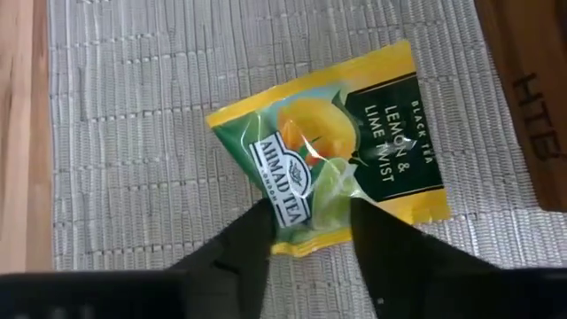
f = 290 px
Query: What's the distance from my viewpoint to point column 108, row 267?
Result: 12.6 centimeters
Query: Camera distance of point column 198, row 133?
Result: 12.8 centimeters
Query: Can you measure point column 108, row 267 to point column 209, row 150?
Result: 6.9 centimeters
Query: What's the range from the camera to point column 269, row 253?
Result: 9.3 centimeters
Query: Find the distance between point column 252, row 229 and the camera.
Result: 7.8 centimeters
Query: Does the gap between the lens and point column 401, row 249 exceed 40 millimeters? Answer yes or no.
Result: yes
